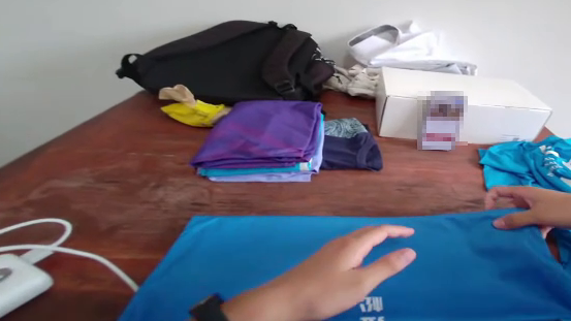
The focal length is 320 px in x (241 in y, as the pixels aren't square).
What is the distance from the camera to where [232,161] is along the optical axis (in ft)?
1.673

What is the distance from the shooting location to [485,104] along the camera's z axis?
1.744ft

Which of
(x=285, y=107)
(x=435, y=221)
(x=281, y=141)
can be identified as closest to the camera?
(x=435, y=221)

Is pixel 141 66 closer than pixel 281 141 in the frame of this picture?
No

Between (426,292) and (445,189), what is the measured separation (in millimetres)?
216

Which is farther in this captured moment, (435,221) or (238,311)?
(435,221)

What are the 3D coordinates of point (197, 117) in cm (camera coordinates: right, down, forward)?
(-16.1, -11.4, 68.5)

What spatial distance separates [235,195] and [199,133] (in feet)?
0.742

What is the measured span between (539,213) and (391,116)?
344 millimetres

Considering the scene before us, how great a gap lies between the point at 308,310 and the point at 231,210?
0.800 ft

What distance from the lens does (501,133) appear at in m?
0.554

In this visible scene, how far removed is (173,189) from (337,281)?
33.4 cm

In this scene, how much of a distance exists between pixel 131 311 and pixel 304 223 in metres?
0.185

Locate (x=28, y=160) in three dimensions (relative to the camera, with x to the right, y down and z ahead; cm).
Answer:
(-38.0, -0.9, 64.5)

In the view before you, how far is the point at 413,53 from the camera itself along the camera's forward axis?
0.830m

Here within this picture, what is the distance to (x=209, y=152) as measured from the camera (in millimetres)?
530

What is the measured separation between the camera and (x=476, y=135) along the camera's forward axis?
0.550 m

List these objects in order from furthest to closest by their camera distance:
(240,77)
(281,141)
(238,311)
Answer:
(240,77) > (281,141) > (238,311)

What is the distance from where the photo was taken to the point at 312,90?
2.183 ft

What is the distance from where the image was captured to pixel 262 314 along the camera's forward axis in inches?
10.76

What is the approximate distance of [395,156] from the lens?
0.586 m

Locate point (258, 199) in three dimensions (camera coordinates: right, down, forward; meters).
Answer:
(-0.033, 0.072, 0.508)
